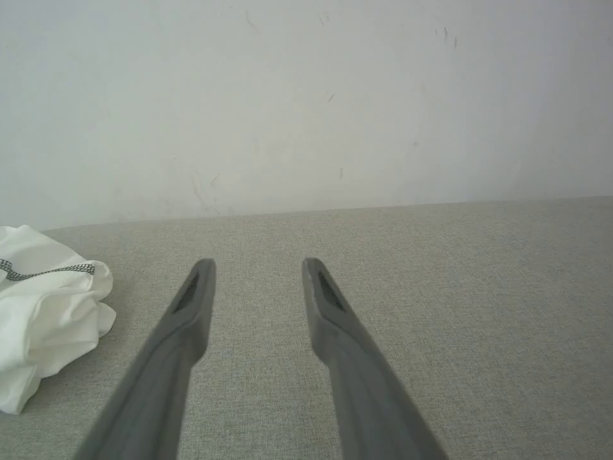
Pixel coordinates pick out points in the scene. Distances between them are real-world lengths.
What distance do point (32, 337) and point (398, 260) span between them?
32.0 cm

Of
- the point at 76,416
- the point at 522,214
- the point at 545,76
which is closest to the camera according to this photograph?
the point at 76,416

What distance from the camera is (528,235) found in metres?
0.393

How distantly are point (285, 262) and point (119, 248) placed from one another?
213mm

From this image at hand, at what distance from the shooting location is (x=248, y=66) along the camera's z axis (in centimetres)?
47.9

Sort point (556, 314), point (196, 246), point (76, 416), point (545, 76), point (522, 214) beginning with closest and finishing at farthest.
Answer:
point (76, 416) < point (556, 314) < point (196, 246) < point (522, 214) < point (545, 76)

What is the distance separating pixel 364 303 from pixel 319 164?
1.122ft

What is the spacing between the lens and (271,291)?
0.967 feet

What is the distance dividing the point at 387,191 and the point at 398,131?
0.111 meters

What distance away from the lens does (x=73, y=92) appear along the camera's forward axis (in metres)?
0.457

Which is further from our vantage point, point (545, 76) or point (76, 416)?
point (545, 76)

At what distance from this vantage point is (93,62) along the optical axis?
0.442m

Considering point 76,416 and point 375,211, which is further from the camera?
point 375,211

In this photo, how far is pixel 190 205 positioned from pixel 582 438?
1.899 ft

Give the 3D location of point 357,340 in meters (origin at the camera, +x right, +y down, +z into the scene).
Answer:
(0.012, 0.027, 0.078)

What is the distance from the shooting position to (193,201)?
578mm

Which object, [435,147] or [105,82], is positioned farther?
[435,147]

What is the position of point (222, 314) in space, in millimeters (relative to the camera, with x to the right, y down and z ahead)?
(-75, 75, 270)

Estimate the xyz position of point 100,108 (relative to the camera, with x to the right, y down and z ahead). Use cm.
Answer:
(-33.2, -19.7, 47.5)

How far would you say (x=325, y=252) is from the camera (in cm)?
35.1

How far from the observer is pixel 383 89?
52.4 cm

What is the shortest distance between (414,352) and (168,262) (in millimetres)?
260

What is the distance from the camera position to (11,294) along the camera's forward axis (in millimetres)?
198
